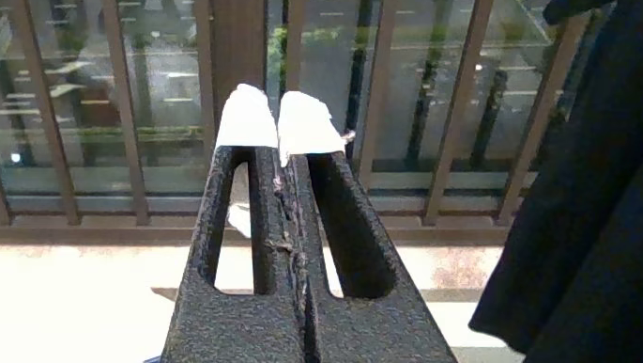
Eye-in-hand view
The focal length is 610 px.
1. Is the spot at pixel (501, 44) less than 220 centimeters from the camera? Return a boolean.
True
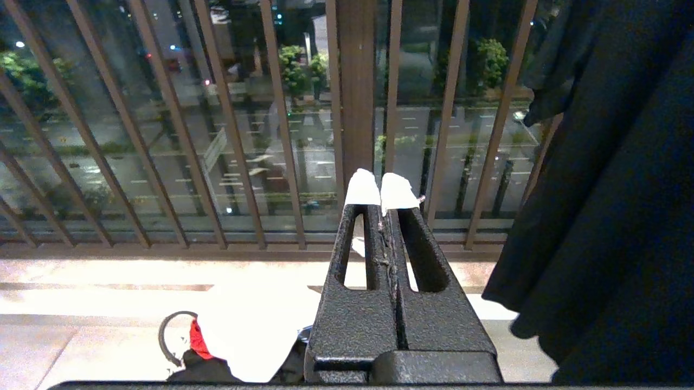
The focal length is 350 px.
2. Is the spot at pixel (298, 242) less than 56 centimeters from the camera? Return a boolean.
False
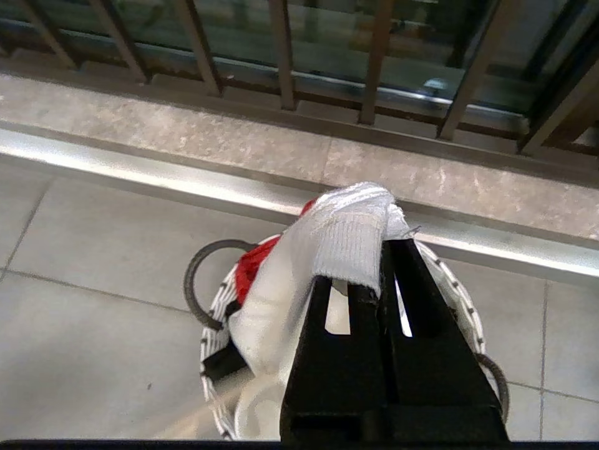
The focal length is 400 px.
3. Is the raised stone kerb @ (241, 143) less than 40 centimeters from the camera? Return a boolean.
False
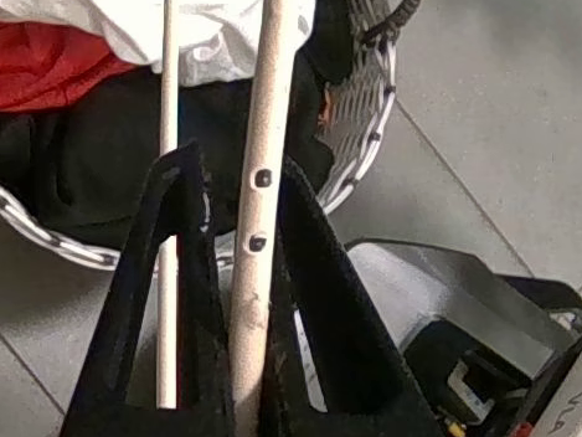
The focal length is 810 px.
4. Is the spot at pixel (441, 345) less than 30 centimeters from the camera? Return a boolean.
False
